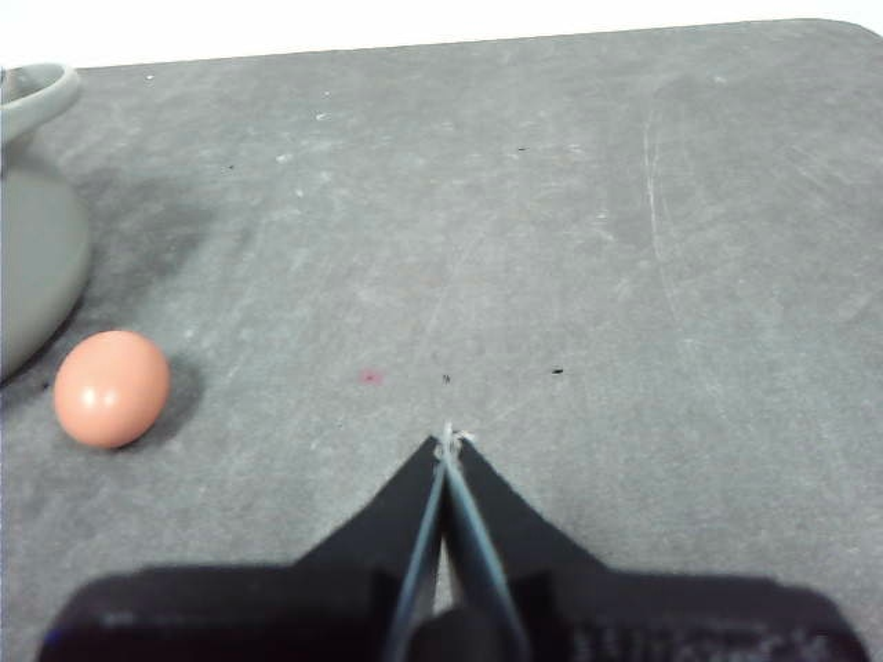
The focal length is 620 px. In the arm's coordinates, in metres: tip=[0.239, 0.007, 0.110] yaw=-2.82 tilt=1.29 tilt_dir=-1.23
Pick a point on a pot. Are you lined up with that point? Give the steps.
Pot: at (35, 262)
Spot straight below the gripper: below the image
Gap right in the image ≈ -0.195 m
Gap up in the image ≈ 0.160 m
Image right, in the arm's axes = (cos(yaw), sin(yaw)) = (cos(-2.82), sin(-2.82)) = (-0.949, -0.316)
Image up, in the arm's axes = (-sin(yaw), cos(yaw)) = (0.316, -0.949)
Move = gap right * image right + gap up * image up = -0.195 * (-0.949, -0.316) + 0.160 * (0.316, -0.949) = (0.236, -0.090) m
New position = tip + move = (0.239, 0.007) + (0.236, -0.090) = (0.475, -0.083) m
Length of the move = sqrt(0.236^2 + (-0.090)^2) = 0.253 m
Lined up (within 0.02 m)? 0.253 >= 0.02, so no
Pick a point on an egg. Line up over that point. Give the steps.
Egg: at (112, 388)
Spot straight below the gripper: below the image
Gap right in the image ≈ -0.140 m
Gap up in the image ≈ 0.096 m
Image right, in the arm's axes = (cos(yaw), sin(yaw)) = (cos(-2.82), sin(-2.82)) = (-0.949, -0.316)
Image up, in the arm's axes = (-sin(yaw), cos(yaw)) = (0.316, -0.949)
Move = gap right * image right + gap up * image up = -0.140 * (-0.949, -0.316) + 0.096 * (0.316, -0.949) = (0.163, -0.047) m
New position = tip + move = (0.239, 0.007) + (0.163, -0.047) = (0.402, -0.040) m
Length of the move = sqrt(0.163^2 + (-0.047)^2) = 0.170 m
Lined up to begin with (within 0.02 m)? 0.170 >= 0.02, so no
